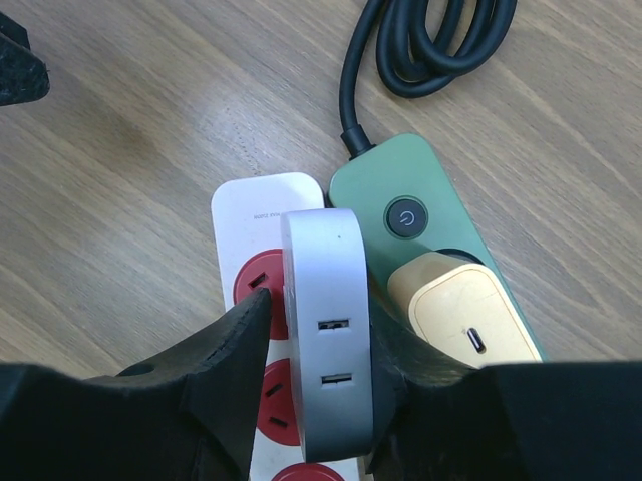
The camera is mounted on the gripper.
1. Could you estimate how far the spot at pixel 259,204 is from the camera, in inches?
roughly 6.2 in
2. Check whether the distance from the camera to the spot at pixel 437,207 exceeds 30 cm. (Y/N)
N
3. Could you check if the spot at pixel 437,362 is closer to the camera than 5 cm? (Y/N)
N
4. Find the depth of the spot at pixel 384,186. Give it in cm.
roughly 15.7 cm
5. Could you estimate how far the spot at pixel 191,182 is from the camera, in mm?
roughly 187 mm
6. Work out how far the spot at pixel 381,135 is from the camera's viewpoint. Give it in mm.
roughly 184 mm
